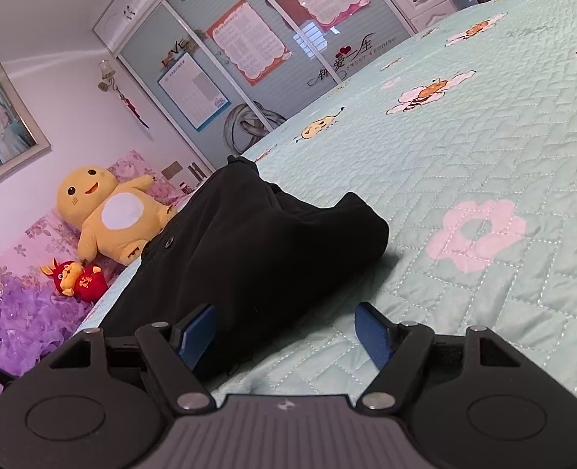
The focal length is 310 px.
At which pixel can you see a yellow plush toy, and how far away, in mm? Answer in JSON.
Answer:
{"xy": [114, 217], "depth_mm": 1307}

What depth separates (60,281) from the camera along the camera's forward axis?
1095mm

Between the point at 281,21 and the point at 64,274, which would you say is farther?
the point at 281,21

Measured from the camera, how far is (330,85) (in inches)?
86.38

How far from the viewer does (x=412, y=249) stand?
0.487ft

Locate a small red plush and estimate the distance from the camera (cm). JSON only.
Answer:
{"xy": [76, 282], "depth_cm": 110.5}

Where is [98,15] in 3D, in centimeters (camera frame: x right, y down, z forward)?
(-175.7, -201.9, 195.8)

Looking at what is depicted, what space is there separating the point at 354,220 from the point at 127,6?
10.188 ft

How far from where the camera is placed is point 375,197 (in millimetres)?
224

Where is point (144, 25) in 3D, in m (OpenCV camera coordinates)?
(-1.268, -1.831, 2.090)

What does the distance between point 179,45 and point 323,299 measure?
108.41 inches

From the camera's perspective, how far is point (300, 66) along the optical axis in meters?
2.150

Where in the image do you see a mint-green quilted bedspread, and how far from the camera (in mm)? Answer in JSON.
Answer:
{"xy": [498, 149], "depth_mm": 156}

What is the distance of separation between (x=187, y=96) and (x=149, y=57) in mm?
552

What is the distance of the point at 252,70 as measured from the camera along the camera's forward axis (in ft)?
7.316

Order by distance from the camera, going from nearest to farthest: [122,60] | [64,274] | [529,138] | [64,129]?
[529,138] → [64,274] → [64,129] → [122,60]

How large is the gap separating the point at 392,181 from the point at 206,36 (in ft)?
8.389

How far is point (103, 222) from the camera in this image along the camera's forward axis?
4.197ft

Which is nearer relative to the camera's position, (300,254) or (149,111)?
(300,254)

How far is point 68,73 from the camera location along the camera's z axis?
70.13 inches
